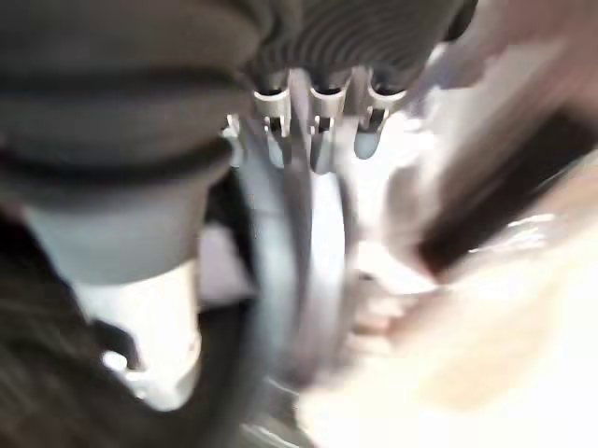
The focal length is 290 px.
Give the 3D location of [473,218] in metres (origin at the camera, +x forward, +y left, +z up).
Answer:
(0.184, -0.117, 0.012)

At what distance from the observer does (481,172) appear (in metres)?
0.179

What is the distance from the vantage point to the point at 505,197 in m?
0.176

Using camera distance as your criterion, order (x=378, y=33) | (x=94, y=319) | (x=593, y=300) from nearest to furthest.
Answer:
(x=378, y=33), (x=94, y=319), (x=593, y=300)

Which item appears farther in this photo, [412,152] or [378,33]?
[412,152]

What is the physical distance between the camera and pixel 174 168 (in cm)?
5.7

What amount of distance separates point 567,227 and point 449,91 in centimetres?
10.2

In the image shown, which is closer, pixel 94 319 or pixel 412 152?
pixel 94 319

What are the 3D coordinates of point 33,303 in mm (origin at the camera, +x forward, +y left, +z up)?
(159, 136, -35)

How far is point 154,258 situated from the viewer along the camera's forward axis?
71 mm

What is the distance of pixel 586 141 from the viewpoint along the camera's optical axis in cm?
16.7

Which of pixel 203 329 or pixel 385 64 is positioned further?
pixel 203 329

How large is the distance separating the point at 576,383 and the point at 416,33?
194 mm

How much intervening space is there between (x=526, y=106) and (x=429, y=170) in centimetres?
7.3

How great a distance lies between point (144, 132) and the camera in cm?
4.9

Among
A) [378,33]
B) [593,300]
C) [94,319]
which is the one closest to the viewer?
[378,33]

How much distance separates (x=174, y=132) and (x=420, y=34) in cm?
5.5

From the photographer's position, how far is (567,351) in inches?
6.30

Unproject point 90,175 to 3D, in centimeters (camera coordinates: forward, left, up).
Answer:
(5.3, 3.5, 1.1)

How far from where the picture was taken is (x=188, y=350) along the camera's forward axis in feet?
0.345

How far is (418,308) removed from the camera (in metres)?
0.184

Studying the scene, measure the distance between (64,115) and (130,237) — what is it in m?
0.027

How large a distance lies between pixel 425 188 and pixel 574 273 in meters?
0.091
